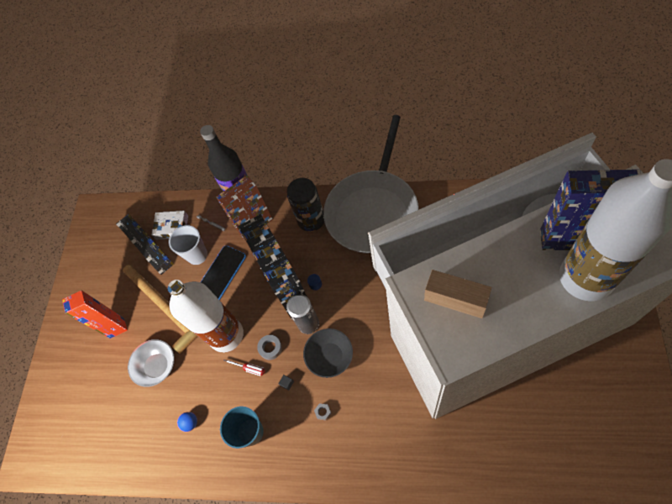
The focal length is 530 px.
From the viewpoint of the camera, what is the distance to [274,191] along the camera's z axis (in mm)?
1455

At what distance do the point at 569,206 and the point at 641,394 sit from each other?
58.4 centimetres

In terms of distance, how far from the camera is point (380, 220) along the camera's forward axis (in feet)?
4.496

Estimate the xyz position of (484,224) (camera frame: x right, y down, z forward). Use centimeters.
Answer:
(31.5, -5.8, 112.6)

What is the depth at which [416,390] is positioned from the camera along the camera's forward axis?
1.178 metres

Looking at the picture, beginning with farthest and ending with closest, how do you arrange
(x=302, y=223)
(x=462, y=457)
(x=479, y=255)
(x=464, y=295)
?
(x=302, y=223), (x=462, y=457), (x=479, y=255), (x=464, y=295)

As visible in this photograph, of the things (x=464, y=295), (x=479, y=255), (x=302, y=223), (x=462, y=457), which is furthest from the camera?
(x=302, y=223)

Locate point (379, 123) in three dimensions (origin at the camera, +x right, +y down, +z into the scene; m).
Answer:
(0.206, -0.615, 2.527)

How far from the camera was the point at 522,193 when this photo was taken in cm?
107.3

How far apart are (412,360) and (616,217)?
0.503 metres

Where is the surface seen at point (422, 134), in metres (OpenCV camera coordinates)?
(0.405, -0.546, 2.466)

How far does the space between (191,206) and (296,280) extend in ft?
1.644

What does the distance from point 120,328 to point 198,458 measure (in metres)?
0.376

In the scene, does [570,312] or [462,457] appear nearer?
[570,312]

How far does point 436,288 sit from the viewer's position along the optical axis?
0.854 m

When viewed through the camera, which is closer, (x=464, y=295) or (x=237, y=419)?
(x=464, y=295)

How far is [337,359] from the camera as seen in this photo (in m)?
1.227

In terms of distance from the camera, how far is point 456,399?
1021mm

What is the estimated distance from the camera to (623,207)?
656mm

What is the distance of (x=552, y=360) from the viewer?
112.9 centimetres

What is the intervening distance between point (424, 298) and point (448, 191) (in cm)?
56.7

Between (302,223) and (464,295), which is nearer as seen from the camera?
(464,295)

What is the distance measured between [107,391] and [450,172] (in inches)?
65.65
